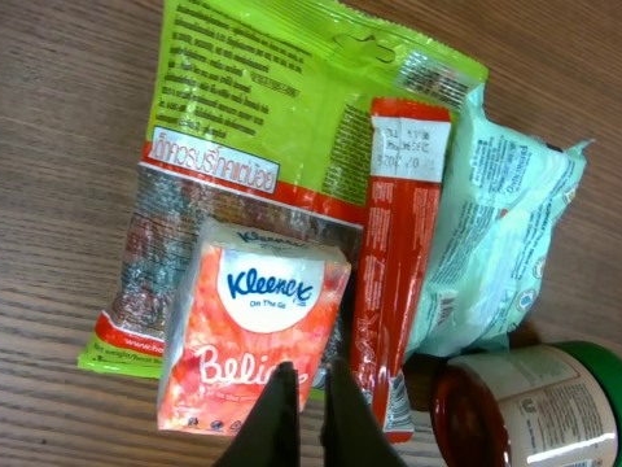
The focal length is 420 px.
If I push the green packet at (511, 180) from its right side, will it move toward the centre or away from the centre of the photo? Toward the centre
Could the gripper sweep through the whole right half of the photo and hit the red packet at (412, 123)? Yes
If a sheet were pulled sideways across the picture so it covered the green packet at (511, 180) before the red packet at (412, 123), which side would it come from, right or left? Right
